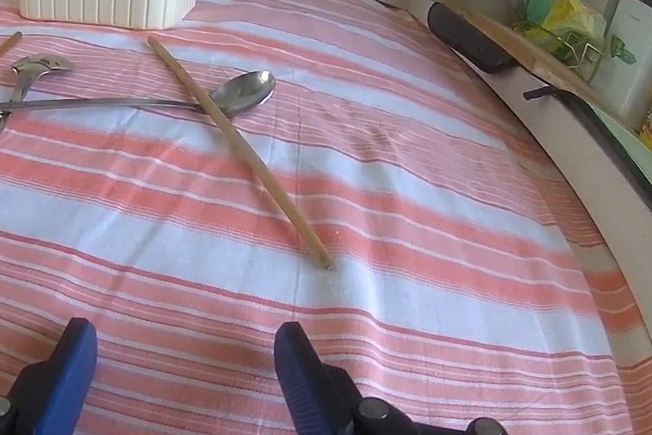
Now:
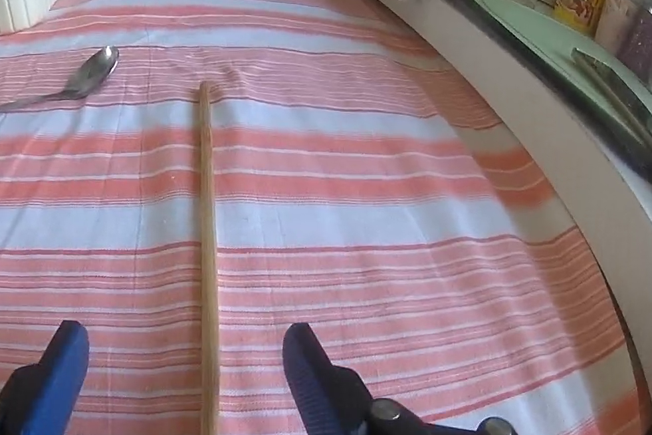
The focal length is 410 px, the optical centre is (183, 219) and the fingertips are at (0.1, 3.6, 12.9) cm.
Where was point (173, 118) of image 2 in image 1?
[329, 167]
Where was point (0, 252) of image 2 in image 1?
[125, 269]
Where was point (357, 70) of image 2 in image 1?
[488, 163]
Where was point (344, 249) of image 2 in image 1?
[487, 347]
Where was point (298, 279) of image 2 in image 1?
[449, 371]
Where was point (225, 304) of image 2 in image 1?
[386, 386]
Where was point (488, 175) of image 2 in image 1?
[593, 294]
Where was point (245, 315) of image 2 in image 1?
[403, 402]
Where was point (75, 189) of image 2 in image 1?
[223, 217]
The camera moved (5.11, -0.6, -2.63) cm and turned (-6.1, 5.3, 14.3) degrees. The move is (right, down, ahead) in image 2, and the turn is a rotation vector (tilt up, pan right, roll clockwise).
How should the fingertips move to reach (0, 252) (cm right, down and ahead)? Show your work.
Same point in image 1: (125, 269)
Lens distortion: too large to triangulate
Depth by eye ≈ 17.0 cm
Right of the camera ≈ -8.2 cm
Down from the camera ≈ 1.5 cm
From the fingertips = (right, down, depth) - fingertips = (-8.2, 1.5, 17.0) - (0.1, 3.6, 12.9) = (-8.3, -2.1, 4.1) cm
Between the fingers? no
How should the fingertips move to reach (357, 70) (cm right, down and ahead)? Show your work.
Same point in image 1: (488, 163)
Lens distortion: too large to triangulate
Depth by eye ≈ 27.6 cm
Right of the camera ≈ 13.2 cm
Down from the camera ≈ -11.3 cm
From the fingertips = (right, down, depth) - fingertips = (13.2, -11.3, 27.6) - (0.1, 3.6, 12.9) = (13.1, -14.9, 14.7) cm
Between the fingers? no
